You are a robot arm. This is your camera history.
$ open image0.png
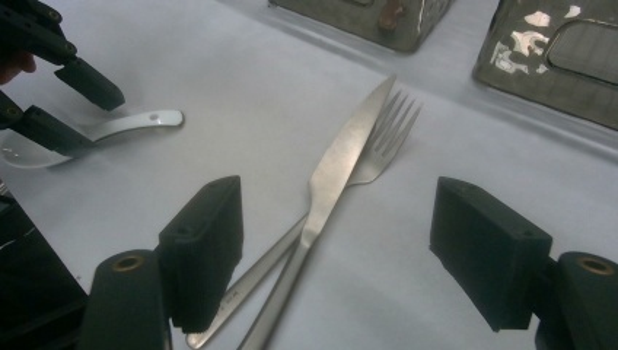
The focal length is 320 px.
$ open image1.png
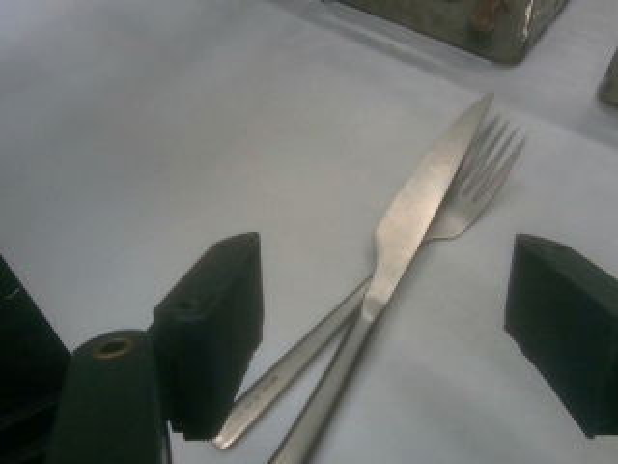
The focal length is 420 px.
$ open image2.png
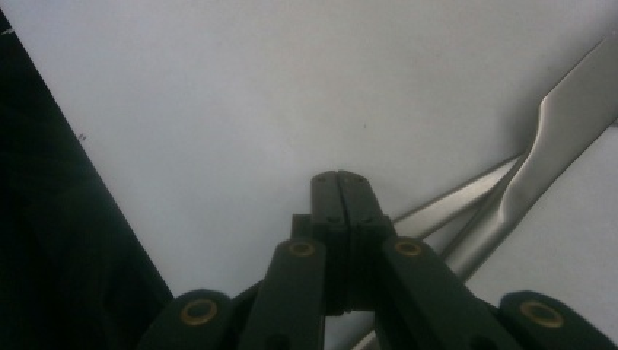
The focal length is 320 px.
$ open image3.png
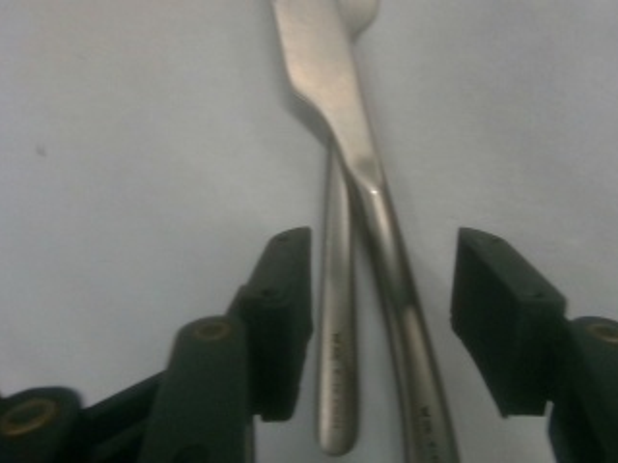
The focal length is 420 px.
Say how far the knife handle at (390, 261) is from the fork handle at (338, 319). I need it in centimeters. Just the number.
2.6

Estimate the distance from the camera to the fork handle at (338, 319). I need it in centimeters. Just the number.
11.4

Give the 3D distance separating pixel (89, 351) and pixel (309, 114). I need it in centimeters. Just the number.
10.3

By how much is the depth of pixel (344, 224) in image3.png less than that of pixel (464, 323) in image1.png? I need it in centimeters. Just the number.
4.4

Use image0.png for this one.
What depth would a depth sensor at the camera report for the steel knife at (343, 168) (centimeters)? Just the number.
19.4

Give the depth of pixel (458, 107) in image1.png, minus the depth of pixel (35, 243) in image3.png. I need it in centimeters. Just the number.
8.1

